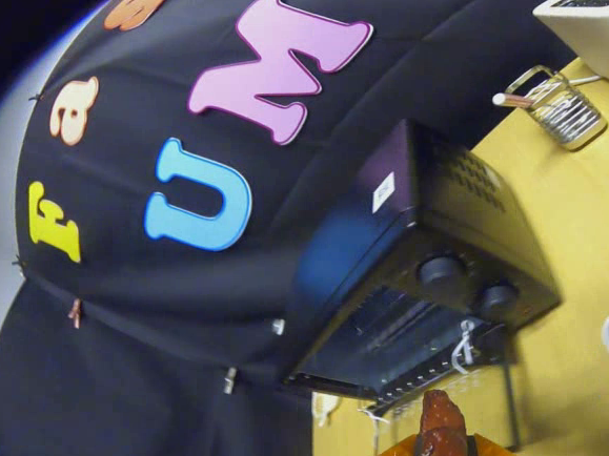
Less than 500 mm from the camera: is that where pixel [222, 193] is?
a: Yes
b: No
b
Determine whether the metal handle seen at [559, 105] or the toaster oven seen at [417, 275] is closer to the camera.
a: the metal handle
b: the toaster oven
b
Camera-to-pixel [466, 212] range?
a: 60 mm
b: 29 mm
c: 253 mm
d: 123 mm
c
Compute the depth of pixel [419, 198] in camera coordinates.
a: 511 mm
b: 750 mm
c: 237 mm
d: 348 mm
c
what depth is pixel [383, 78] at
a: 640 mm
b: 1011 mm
a
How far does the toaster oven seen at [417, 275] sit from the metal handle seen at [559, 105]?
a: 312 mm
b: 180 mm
a
